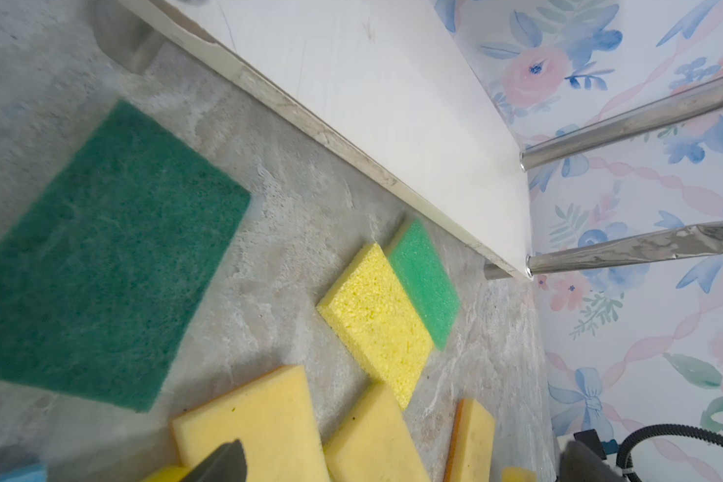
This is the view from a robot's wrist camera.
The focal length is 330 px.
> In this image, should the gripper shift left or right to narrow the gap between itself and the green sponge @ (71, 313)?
Left
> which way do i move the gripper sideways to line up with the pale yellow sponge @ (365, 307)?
Left
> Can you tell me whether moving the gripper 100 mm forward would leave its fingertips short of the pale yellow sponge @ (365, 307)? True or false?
True
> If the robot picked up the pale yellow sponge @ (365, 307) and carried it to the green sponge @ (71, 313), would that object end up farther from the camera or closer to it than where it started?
Closer
